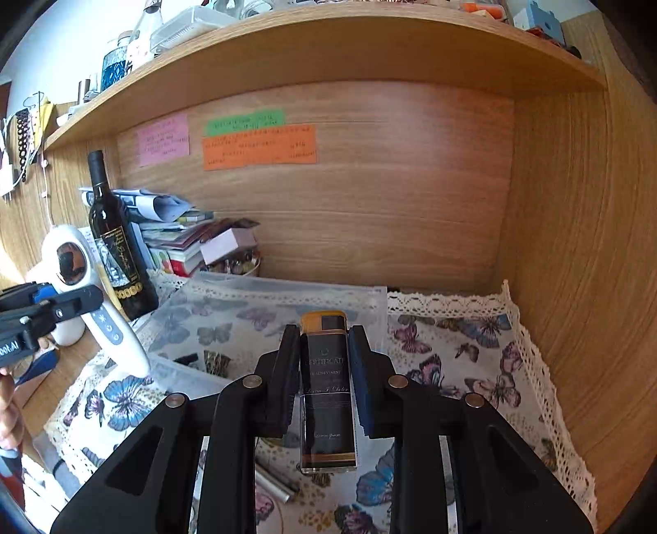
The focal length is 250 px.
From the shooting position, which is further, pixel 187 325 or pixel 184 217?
pixel 184 217

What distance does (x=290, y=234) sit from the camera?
42.9 cm

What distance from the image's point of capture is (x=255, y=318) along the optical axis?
352 mm

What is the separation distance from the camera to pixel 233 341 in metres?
0.31

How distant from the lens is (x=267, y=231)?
1.423 feet

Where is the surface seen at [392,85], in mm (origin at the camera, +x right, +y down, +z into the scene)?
(99, -265, 278)

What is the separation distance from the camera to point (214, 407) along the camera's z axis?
68mm

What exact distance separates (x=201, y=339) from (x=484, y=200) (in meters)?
0.47

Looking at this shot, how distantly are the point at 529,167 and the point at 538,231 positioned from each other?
92 mm

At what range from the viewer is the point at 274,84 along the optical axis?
0.935 feet

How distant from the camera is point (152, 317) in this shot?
33.2 centimetres

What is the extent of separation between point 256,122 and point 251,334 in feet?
1.05

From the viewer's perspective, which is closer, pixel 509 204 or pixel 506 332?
pixel 506 332

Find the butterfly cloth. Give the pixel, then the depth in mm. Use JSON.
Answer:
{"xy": [472, 349], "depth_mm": 272}

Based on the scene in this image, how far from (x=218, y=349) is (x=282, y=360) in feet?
0.82

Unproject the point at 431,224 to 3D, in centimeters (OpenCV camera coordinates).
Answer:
(17.3, -7.7, 37.2)

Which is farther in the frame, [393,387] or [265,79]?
[265,79]

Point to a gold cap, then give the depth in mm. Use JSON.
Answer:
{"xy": [315, 322], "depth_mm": 120}

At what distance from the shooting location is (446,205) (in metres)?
0.35
